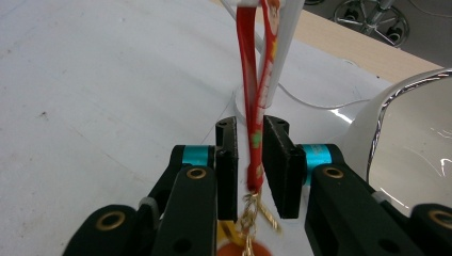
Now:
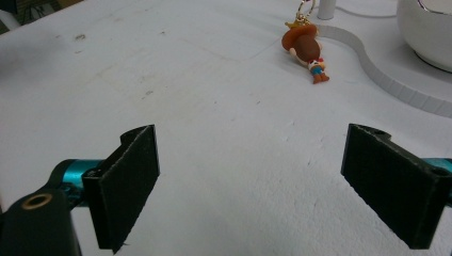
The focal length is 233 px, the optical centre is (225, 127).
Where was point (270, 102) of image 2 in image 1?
out of view
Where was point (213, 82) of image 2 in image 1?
hidden
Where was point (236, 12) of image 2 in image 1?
[149, 68]
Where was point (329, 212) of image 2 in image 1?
out of view
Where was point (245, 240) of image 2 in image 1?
out of view
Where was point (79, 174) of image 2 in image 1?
on the gripper
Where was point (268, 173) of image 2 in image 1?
out of view
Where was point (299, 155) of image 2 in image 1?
out of view
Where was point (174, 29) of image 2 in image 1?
[61, 105]
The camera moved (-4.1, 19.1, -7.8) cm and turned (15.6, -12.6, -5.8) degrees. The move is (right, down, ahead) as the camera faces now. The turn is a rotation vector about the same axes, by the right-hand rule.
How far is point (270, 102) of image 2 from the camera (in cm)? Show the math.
In image 1: out of view, so can't triangulate
Depth ≈ 23.0 cm
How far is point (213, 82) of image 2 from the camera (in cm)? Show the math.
In image 1: hidden, so can't triangulate
Depth ≈ 26.3 cm
